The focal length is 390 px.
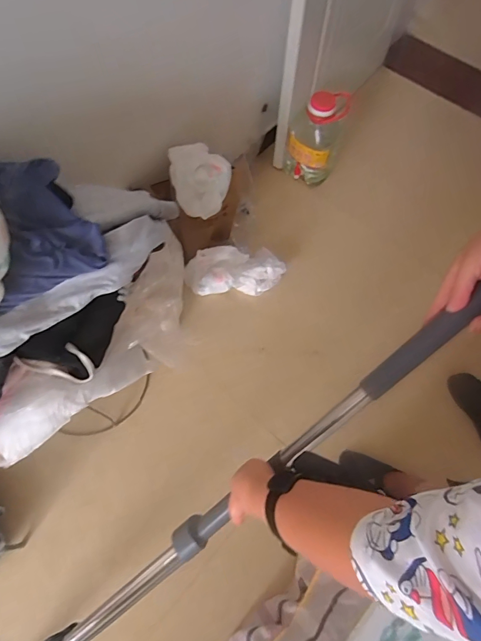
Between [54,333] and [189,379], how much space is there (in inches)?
21.54

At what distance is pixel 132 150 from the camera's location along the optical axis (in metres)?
1.029

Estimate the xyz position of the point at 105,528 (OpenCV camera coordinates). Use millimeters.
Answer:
(-358, 553, 1044)

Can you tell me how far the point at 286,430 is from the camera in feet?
3.805

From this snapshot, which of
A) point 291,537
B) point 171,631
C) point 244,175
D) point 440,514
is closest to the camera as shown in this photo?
point 440,514

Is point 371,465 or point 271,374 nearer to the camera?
point 371,465

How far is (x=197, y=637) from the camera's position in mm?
948

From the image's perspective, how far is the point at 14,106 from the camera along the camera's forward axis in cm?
75.7

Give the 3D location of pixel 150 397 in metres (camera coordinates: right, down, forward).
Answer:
(-0.260, 0.224, 1.142)

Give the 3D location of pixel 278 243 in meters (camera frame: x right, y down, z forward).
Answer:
(0.137, -0.279, 1.418)

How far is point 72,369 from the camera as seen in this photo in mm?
702

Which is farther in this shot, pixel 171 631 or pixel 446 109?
pixel 446 109

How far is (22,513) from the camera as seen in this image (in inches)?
41.42

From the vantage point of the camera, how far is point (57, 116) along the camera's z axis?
32.62 inches

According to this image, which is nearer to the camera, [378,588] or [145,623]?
[378,588]

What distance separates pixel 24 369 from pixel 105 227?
28.6cm

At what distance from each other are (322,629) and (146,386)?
27.84 inches

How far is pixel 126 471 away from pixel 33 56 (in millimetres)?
969

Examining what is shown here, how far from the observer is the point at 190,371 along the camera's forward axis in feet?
3.842

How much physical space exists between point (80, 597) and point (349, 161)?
1667 mm

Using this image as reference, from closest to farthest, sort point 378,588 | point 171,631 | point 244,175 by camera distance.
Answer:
point 378,588
point 171,631
point 244,175

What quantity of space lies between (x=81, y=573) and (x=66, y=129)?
3.517 ft

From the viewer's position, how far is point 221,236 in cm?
132.1
